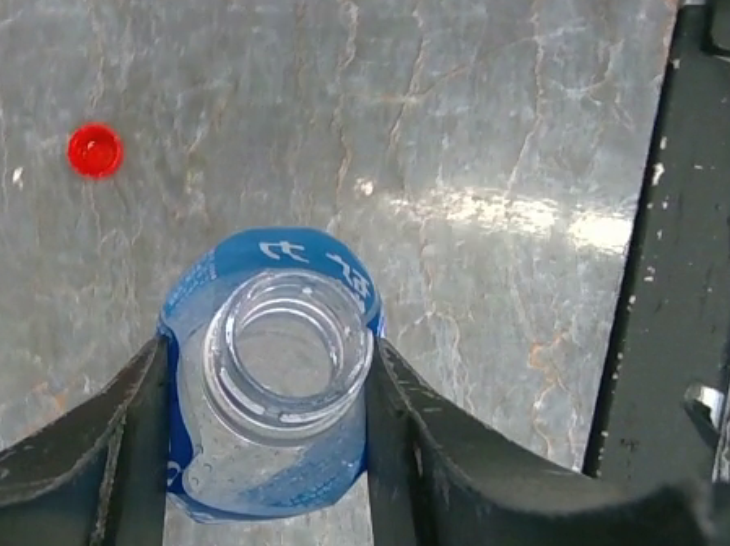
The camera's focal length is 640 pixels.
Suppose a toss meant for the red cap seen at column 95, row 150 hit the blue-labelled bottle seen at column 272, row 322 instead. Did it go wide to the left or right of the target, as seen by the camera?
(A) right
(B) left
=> A
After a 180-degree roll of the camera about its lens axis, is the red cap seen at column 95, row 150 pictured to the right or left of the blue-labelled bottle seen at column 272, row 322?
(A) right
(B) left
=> A
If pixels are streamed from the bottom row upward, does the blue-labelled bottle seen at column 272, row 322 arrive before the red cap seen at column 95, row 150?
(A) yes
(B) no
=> A
